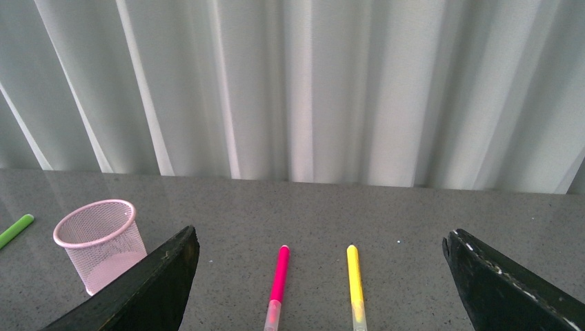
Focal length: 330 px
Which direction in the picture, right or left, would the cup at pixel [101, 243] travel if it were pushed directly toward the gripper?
right
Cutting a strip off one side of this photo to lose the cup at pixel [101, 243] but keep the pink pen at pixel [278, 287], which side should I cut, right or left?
left
